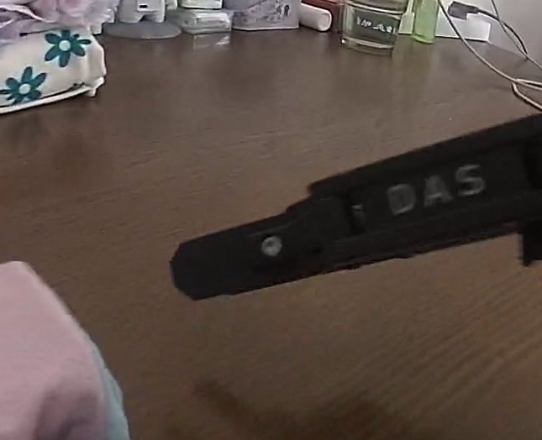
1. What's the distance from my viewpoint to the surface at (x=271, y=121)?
Approximately 45 centimeters
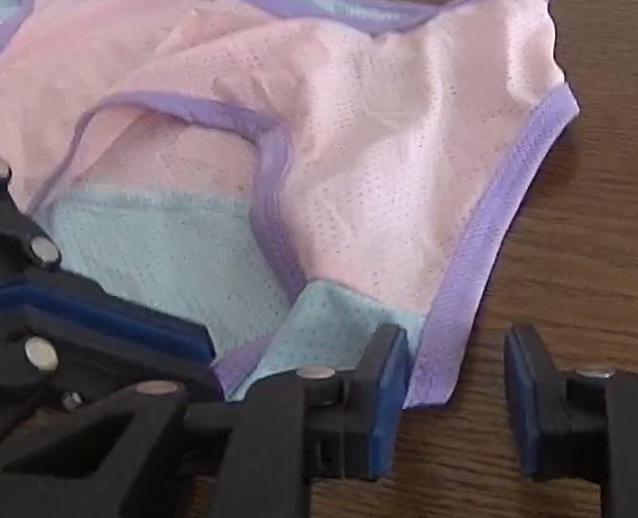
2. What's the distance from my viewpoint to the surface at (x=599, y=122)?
Approximately 24 centimeters
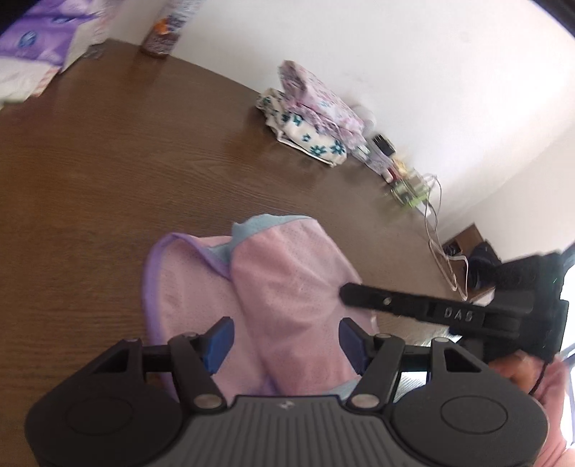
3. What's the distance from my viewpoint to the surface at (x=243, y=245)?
Approximately 18 centimeters
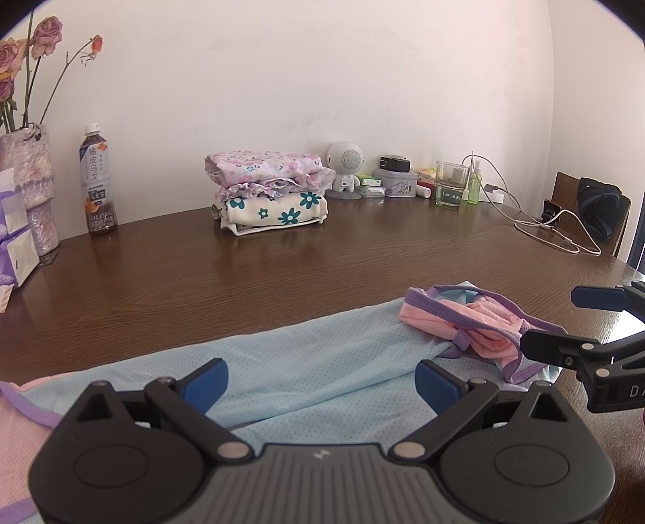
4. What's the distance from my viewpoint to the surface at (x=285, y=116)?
Approximately 57 centimeters
